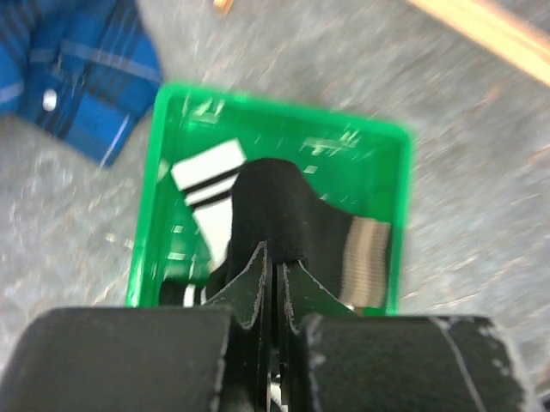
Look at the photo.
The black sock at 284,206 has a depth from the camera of 5.7 in.
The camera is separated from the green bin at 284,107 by 12.3 in.
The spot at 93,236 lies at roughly 13.1 in from the camera.
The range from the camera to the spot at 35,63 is 12.1 in.
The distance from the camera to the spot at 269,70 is 14.8 in.
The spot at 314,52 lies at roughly 15.2 in from the camera.
